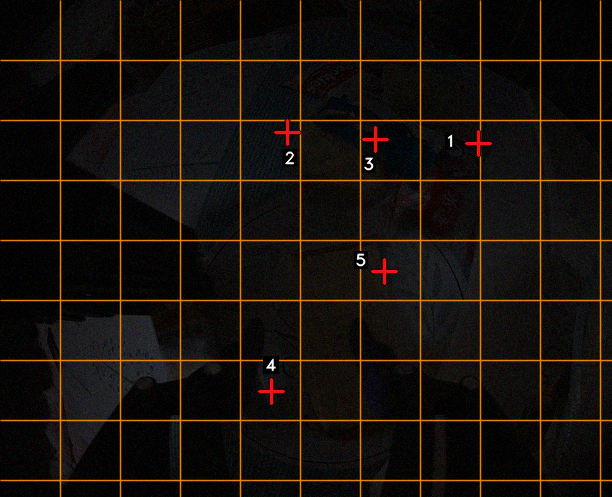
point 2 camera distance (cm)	18.5
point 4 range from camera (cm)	15.0
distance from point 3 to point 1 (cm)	12.2
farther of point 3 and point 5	point 5
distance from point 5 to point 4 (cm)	11.7
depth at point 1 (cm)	15.1
